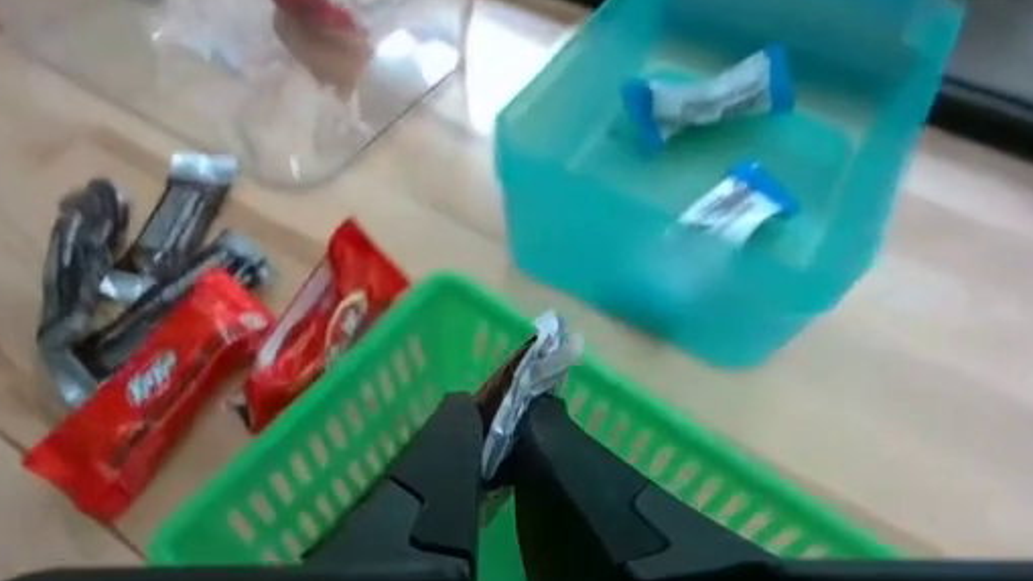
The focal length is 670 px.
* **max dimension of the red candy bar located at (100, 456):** 89 mm
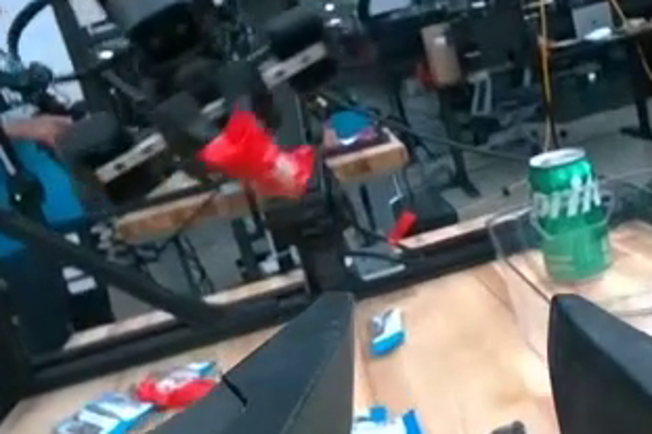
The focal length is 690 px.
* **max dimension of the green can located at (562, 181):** 126 mm
